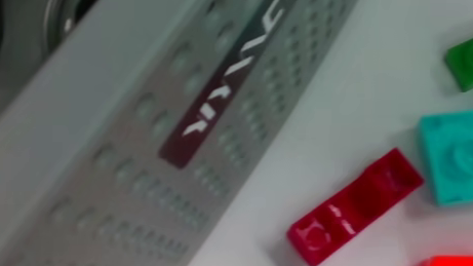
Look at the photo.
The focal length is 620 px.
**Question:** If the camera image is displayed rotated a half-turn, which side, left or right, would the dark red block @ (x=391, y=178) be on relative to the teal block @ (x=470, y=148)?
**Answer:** Right.

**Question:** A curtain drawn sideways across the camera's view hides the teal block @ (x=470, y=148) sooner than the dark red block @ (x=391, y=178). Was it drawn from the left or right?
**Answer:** Right.

